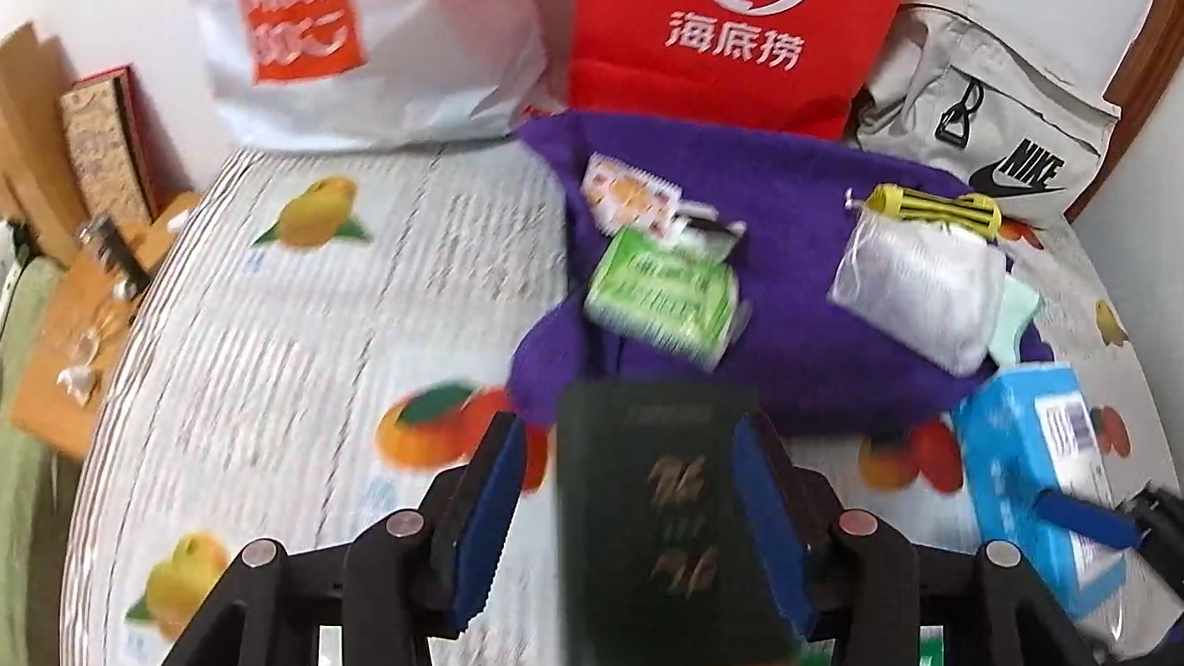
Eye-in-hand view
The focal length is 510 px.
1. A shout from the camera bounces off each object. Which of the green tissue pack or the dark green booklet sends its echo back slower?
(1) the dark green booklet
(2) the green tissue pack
2
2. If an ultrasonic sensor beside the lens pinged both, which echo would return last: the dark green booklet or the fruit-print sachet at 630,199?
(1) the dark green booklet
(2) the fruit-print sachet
2
